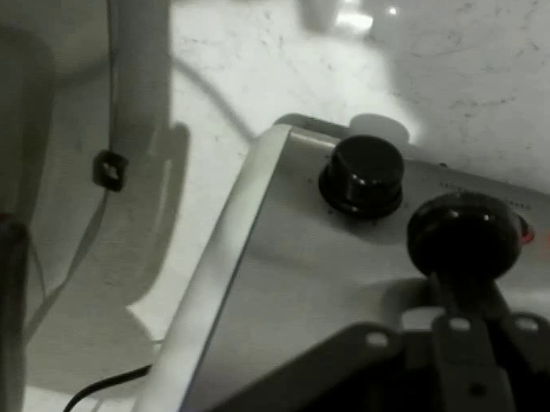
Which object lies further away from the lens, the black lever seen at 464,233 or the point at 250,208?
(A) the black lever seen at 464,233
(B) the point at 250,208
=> B
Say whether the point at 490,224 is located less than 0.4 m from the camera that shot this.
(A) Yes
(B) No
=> A
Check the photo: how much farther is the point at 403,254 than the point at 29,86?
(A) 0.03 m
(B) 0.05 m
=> A
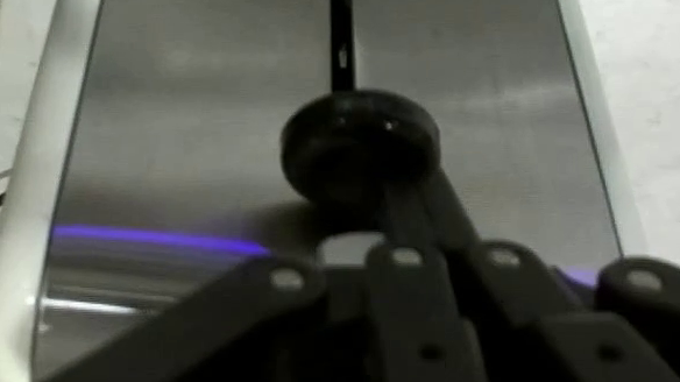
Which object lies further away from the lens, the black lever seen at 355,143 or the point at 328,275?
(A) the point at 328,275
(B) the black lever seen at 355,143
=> B
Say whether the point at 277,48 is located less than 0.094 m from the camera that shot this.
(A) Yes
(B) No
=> B
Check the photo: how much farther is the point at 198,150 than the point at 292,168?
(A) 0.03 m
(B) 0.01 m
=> A
